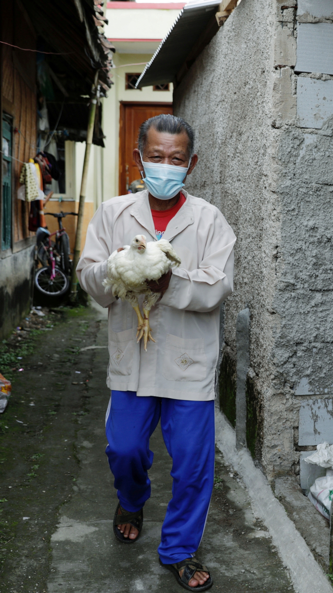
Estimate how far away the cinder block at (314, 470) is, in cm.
293.8
